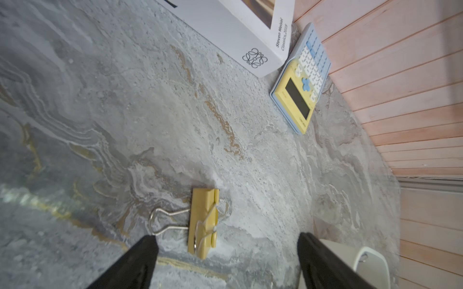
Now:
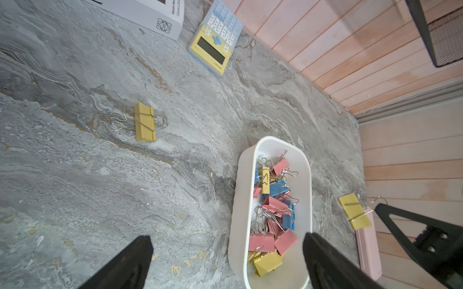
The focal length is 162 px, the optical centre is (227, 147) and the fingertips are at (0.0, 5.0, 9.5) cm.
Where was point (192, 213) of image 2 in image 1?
out of view
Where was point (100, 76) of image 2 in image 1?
[151, 133]
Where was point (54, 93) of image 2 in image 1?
[65, 166]
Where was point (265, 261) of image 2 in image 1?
out of view
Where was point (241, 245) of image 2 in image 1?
out of view
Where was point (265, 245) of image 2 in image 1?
out of view
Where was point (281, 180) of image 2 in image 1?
out of view
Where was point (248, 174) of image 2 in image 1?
out of view
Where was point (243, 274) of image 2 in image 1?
out of view
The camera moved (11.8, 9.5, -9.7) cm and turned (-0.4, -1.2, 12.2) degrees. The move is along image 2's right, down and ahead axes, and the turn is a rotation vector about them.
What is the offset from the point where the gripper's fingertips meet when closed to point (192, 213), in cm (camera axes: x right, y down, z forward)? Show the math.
In image 1: out of view, so can't triangulate
Depth by eye ≈ 26.3 cm
Right of the camera ≈ -5.7 cm
Down from the camera ≈ 9.9 cm
Offset = (right, down, depth) − fingertips = (-5.7, 9.9, 26.3) − (0.0, 5.0, 9.5) = (-5.7, 4.9, 16.8) cm
Would the fingertips close on that exact spot? no
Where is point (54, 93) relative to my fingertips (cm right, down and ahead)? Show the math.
In image 1: (65, 166)
Lens distortion: small
Without the rotation = (65, 166) rotated by (0.4, 1.2, -12.2) degrees = (79, 197)
Disparity in y = 197 − 93 = 104 px
Pixels from centre = 197 − 147 = 50 px
Depth = (focal length × move down − pixels from centre × move ahead) / disparity = (162 × 9.5 − 50 × (-9.7)) / 104 = (1539 − (-485)) / 104 = 2024 / 104 = 19.5 cm
Right of the camera ≈ -20.8 cm
Down from the camera ≈ -6.2 cm
Offset = (right, down, depth) − fingertips = (-20.8, -6.2, 19.5) − (0.0, 5.0, 9.5) = (-20.8, -11.2, 10.0) cm
Would the fingertips close on that exact spot? no
